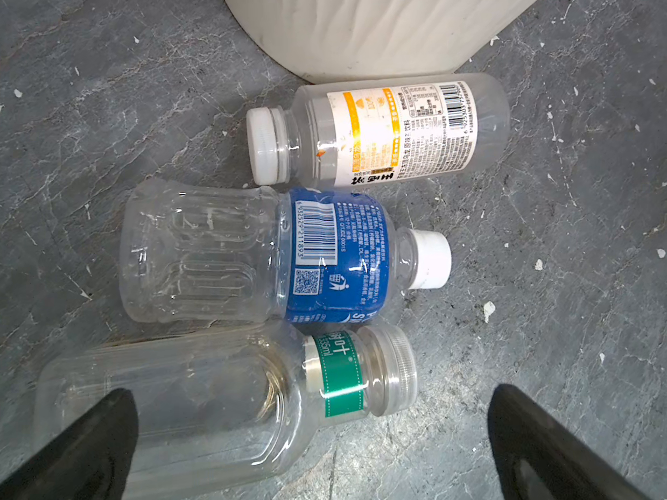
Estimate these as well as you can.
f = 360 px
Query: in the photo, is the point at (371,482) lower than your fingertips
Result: yes
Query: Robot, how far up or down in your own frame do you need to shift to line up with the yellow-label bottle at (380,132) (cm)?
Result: 3.5 up
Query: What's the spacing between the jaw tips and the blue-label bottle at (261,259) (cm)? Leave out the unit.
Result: 7.4
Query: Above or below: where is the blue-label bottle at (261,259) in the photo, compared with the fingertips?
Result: above
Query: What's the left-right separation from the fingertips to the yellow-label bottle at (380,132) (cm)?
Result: 3.7 right
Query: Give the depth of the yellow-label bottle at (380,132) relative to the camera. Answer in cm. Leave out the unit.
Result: 18.8
